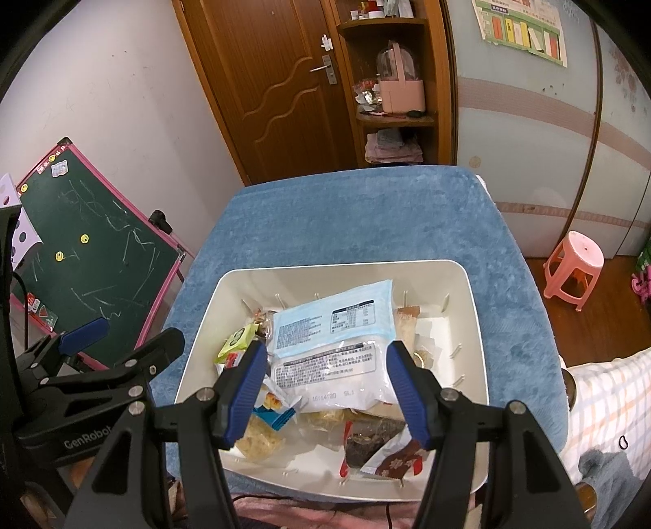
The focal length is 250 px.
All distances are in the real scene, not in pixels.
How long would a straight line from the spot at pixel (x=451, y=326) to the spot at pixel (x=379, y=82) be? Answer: Around 95.5 centimetres, point to point.
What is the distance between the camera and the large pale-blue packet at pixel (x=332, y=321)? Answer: Somewhere near 23.4 centimetres.
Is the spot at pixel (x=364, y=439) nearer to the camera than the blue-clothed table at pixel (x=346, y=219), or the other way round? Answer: The spot at pixel (x=364, y=439) is nearer.
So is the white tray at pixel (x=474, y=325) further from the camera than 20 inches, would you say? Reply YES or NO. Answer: NO
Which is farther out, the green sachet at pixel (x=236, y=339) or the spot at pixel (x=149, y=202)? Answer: The spot at pixel (x=149, y=202) sits farther back.
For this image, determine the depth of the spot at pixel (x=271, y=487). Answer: I'd say 21.0 centimetres.
